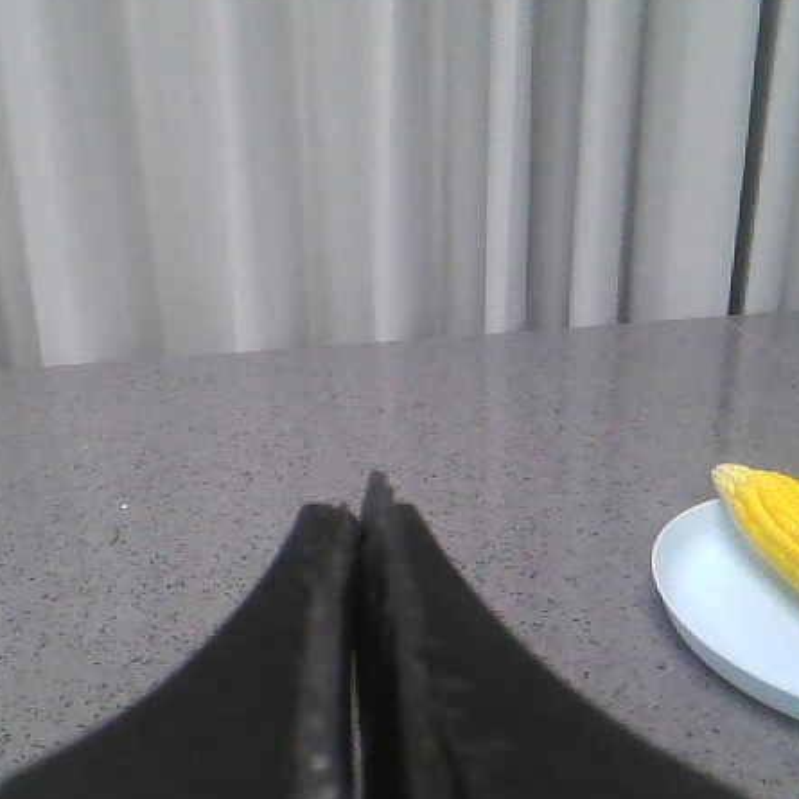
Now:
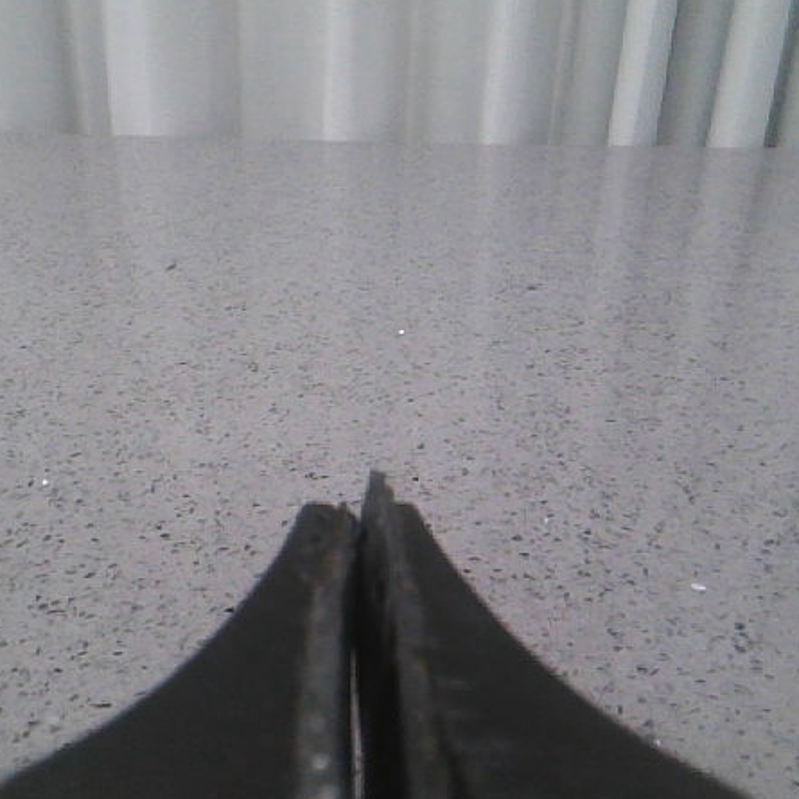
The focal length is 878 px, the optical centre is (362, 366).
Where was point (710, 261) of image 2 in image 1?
[566, 478]
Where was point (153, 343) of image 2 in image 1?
[105, 636]
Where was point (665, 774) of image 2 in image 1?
on the gripper
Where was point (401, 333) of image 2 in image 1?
hidden
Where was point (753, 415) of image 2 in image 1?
[592, 660]
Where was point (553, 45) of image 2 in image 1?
[429, 256]
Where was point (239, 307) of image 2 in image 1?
[176, 581]
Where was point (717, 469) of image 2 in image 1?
hidden
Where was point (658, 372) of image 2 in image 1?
[520, 619]
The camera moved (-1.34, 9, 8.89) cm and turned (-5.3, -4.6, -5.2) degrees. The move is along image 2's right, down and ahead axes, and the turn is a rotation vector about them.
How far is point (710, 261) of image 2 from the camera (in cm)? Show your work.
Match in image 1: (566, 478)
Lens distortion: small
Corrected for the turn = (566, 478) rotated by (5.3, 4.6, 5.2) degrees = (632, 419)
Parallax in y = 419 − 261 = 158 px
Pixels from centre = 419 − 366 = 53 px
Depth = (focal length × move down − pixels from centre × move ahead) / parallax = (878 × 9 − 53 × 8.89) / 158 = (7902 − 471.17) / 158 = 7430.83 / 158 = 47.0 cm
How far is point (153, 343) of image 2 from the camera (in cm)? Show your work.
Match in image 1: (105, 636)
Lens distortion: small
Corrected for the turn = (105, 636) rotated by (5.3, 4.6, 5.2) degrees = (166, 525)
Parallax in y = 525 − 343 = 182 px
Pixels from centre = 525 − 366 = 159 px
Depth = (focal length × move down − pixels from centre × move ahead) / parallax = (878 × 9 − 159 × 8.89) / 182 = (7902 − 1413.51) / 182 = 6488.49 / 182 = 35.7 cm
